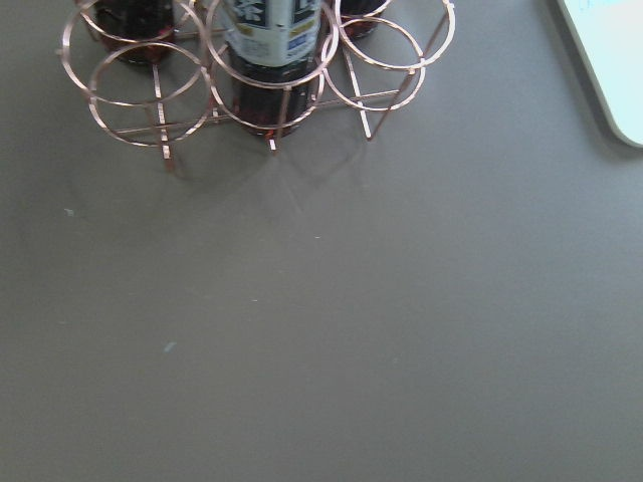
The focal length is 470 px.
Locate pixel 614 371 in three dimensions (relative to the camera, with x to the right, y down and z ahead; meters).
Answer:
(0.264, 0.115, 0.420)

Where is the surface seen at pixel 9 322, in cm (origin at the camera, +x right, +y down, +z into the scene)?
(-23.5, 6.0, 35.1)

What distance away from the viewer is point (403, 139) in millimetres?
438

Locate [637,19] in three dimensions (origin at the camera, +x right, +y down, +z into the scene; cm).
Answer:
(34.9, -24.8, 51.3)

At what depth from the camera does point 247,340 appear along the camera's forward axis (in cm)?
37.6

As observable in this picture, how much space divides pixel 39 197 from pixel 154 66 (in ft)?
0.485

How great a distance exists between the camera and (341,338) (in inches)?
15.28

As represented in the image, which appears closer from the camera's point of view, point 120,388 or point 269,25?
point 269,25

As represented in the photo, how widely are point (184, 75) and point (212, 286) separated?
0.627 ft

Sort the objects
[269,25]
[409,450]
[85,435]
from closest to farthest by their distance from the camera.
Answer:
[269,25]
[85,435]
[409,450]

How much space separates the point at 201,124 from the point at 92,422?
25.1 cm

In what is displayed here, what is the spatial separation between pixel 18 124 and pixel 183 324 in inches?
8.51

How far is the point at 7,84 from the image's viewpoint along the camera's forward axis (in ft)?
1.280

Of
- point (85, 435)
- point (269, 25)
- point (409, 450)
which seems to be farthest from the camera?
point (409, 450)

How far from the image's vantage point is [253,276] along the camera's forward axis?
0.388 m

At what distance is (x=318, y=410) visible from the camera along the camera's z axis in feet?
1.223

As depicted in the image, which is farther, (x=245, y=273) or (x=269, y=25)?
(x=245, y=273)

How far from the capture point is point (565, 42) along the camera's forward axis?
0.493m

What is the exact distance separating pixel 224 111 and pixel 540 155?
30.4 centimetres

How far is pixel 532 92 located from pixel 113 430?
48.6cm

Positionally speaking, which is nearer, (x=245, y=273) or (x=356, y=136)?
(x=245, y=273)

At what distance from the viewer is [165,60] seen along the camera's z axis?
41.6 cm

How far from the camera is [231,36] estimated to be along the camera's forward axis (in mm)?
306
